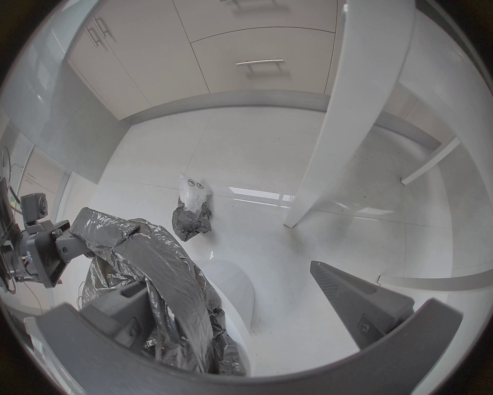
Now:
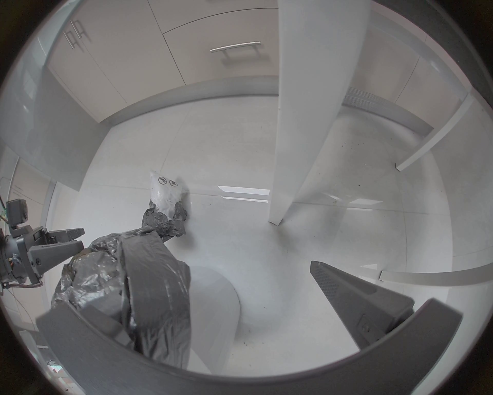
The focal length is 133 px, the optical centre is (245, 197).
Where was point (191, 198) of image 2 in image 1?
[215, 199]
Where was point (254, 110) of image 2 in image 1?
[273, 122]
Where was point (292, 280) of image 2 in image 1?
[301, 276]
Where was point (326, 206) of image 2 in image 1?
[334, 214]
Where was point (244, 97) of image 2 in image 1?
[263, 108]
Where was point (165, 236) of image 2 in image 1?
[193, 232]
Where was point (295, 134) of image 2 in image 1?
[318, 172]
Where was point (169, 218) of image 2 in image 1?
[197, 216]
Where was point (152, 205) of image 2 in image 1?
[180, 204]
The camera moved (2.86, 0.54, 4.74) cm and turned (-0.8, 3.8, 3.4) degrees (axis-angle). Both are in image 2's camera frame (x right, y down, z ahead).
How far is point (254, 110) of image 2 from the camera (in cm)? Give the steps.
In image 1: (273, 122)
Lens distortion: too large to triangulate
Estimated depth ≈ 44.0 cm
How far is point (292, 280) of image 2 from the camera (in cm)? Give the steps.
In image 1: (301, 276)
Lens distortion: too large to triangulate
Estimated depth ≈ 25.4 cm
